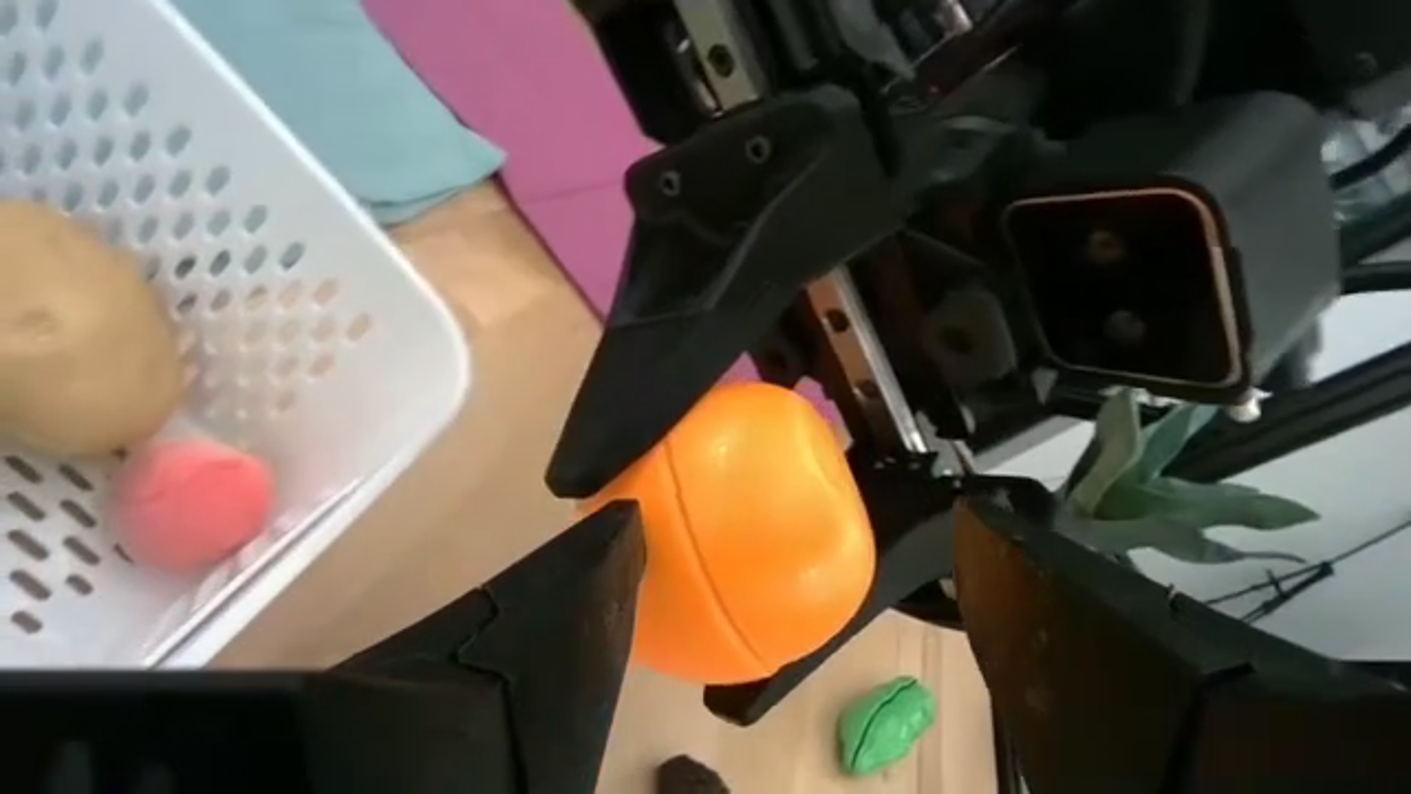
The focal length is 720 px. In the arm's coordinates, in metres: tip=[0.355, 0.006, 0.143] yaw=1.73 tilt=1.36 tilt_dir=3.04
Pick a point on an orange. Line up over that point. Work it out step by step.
Orange: at (761, 554)
Spot straight below the gripper: (704, 566)
Gap right in the picture ≈ 0.004 m
Gap up in the picture ≈ 0.000 m
Picture right, in the arm's axes = (cos(yaw), sin(yaw)) = (cos(1.73), sin(1.73)) = (-0.159, 0.987)
Picture up, in the arm's axes = (-sin(yaw), cos(yaw)) = (-0.987, -0.159)
Move = gap right × picture right + gap up × picture up = 0.004 × (-0.159, 0.987) + 0.000 × (-0.987, -0.159) = (-0.001, 0.004) m
Goal = tip + move = (0.355, 0.006) + (-0.001, 0.004) = (0.354, 0.010) m
Distance to move = √((-0.001)² + 0.004²) = 0.004 m
Lined up before moving (within 0.02 m)? 0.004 < 0.02, so yes
